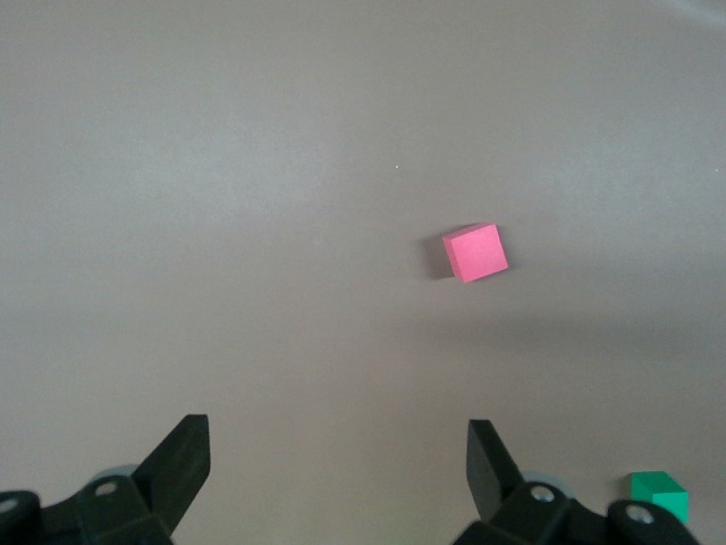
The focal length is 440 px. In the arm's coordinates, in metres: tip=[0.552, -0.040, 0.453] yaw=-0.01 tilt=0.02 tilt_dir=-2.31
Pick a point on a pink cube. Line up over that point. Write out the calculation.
Pink cube: at (474, 250)
Spot straight below the gripper: (364, 287)
Error right in the picture ~ 0.139 m
Error up in the picture ~ 0.052 m
Picture right, in the arm's axes = (cos(yaw), sin(yaw)) = (cos(-0.01), sin(-0.01)) = (1.000, -0.010)
Picture up, in the arm's axes = (-sin(yaw), cos(yaw)) = (0.010, 1.000)
Move = error right * picture right + error up * picture up = 0.139 * (1.000, -0.010) + 0.052 * (0.010, 1.000) = (0.140, 0.051) m
Target = tip + move = (0.552, -0.040) + (0.140, 0.051) = (0.692, 0.011) m
Length of the move = sqrt(0.140**2 + 0.051**2) = 0.149 m
Lined up already (within 0.02 m)? 0.149 >= 0.02, so no
